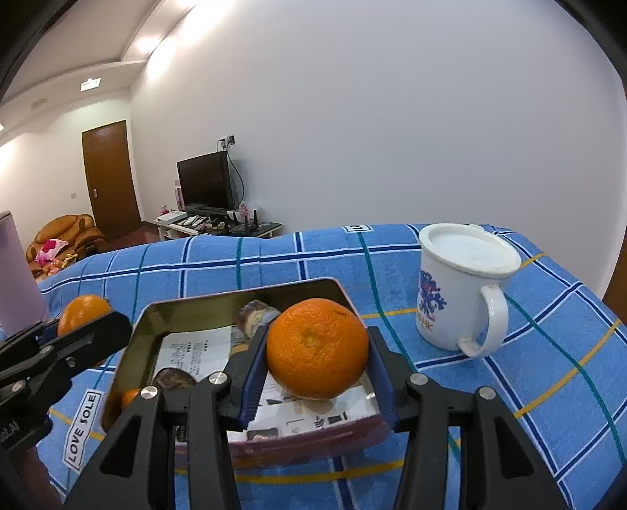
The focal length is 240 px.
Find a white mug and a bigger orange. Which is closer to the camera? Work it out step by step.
White mug: at (466, 266), depth ~ 14.9 cm
Bigger orange: at (316, 349), depth ~ 9.0 cm
Depths: 9.0 < 14.9
Answer: bigger orange
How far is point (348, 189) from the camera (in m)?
1.22
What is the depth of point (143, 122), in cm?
233.7
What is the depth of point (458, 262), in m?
0.15
